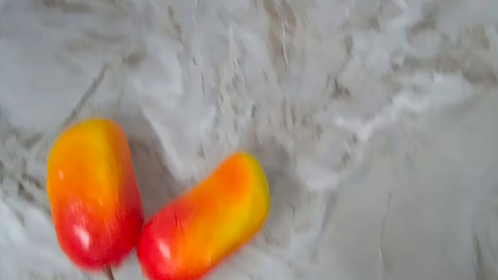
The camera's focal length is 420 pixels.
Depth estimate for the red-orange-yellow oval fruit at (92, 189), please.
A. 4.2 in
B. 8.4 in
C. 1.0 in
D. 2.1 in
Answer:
B
